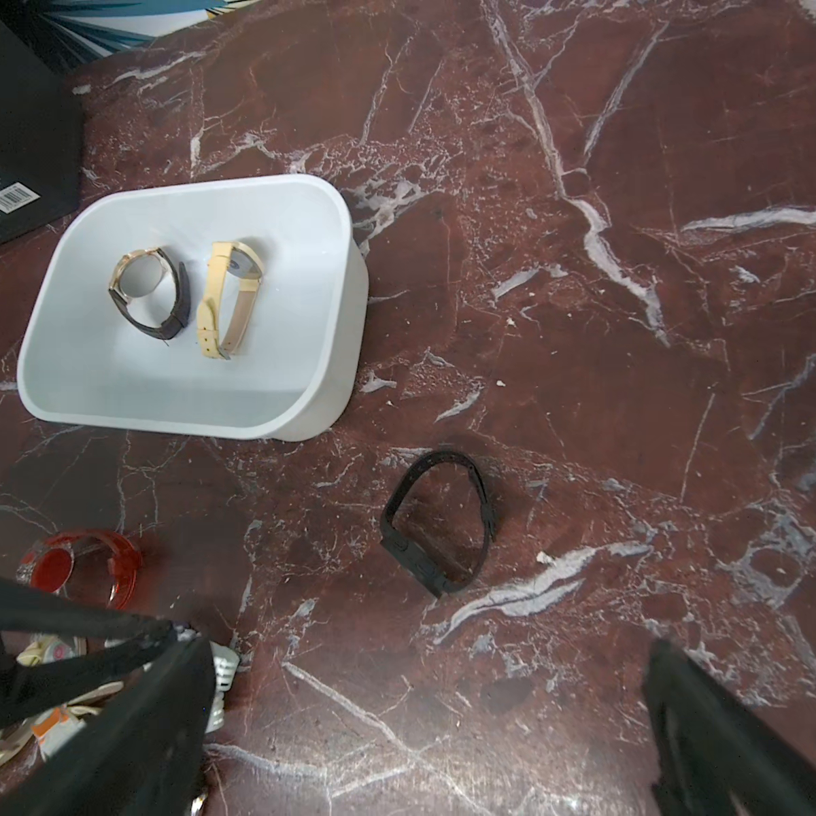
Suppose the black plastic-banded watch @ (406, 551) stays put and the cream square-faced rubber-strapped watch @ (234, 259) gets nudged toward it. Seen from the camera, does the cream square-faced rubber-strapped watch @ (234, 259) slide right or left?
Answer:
Right.
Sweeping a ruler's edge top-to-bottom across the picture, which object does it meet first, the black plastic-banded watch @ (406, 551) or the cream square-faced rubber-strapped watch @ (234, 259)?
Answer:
The cream square-faced rubber-strapped watch.
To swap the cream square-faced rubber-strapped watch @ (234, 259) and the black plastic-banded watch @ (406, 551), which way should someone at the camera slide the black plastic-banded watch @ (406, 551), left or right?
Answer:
Left.
